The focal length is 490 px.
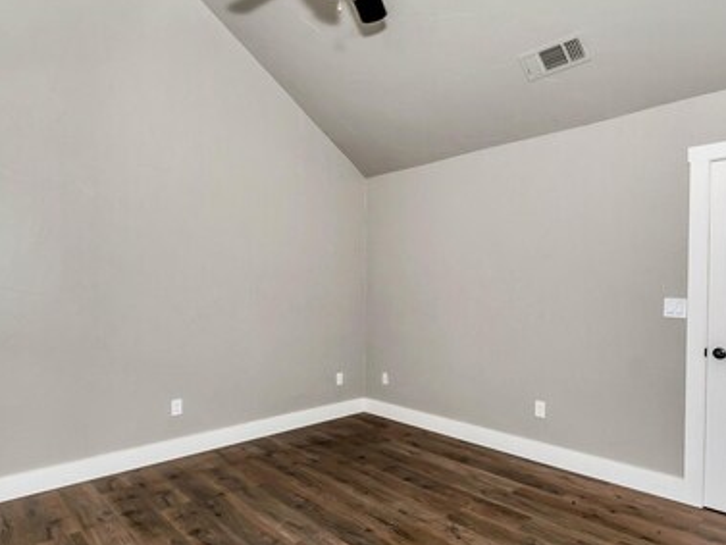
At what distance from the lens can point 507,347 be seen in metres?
3.92

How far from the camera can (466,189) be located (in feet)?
13.9

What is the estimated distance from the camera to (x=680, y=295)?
3026mm

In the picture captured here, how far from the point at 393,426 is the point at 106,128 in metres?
3.39

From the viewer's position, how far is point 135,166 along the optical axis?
3.66 metres

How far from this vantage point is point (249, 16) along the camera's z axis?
3845 mm

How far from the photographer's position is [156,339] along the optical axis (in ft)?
12.2

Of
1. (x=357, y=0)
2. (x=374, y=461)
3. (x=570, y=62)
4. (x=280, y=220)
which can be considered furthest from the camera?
(x=280, y=220)

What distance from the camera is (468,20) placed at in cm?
309

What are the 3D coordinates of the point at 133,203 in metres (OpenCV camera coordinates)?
(-1.67, -0.50, 3.64)

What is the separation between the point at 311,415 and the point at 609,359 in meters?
2.62

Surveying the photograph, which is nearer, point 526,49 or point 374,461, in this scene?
point 526,49

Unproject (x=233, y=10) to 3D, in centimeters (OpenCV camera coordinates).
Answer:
(-98, -198, 386)

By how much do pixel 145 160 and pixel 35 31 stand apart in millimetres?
976

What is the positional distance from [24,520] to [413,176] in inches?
152

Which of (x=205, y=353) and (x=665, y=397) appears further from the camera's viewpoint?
(x=205, y=353)

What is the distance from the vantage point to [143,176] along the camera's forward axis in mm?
3698

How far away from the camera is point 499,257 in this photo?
3.98m

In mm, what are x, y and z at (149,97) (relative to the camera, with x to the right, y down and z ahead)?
(-1582, -1288, 3730)

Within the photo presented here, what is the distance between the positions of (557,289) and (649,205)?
821 millimetres

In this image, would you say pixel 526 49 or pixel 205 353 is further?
pixel 205 353

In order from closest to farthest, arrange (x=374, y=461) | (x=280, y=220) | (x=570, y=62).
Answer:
(x=570, y=62) → (x=374, y=461) → (x=280, y=220)

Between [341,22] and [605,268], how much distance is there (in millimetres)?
2493
